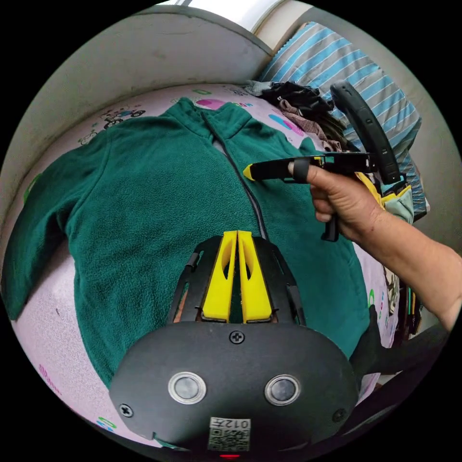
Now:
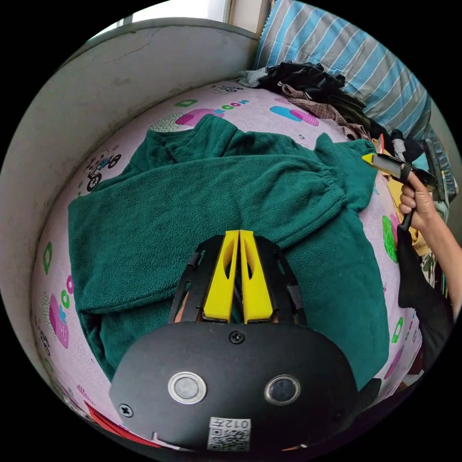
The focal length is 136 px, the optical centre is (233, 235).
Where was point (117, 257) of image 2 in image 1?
[144, 167]
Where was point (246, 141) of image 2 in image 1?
[257, 125]
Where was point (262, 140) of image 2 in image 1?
[266, 129]
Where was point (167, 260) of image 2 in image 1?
[200, 174]
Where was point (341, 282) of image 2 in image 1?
[321, 226]
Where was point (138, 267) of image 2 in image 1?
[169, 176]
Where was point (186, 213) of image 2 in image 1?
[217, 151]
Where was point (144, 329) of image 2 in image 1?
[161, 231]
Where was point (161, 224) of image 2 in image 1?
[197, 153]
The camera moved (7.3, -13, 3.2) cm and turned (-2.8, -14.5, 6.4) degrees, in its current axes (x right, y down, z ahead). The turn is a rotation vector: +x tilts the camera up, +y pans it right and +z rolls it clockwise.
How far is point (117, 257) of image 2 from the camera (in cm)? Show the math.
Match in image 1: (144, 167)
Lens distortion: too large to triangulate
Depth by eye ≈ 15.6 cm
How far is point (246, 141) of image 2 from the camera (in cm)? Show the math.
Match in image 1: (257, 125)
Lens distortion: too large to triangulate
Depth by eye ≈ 22.1 cm
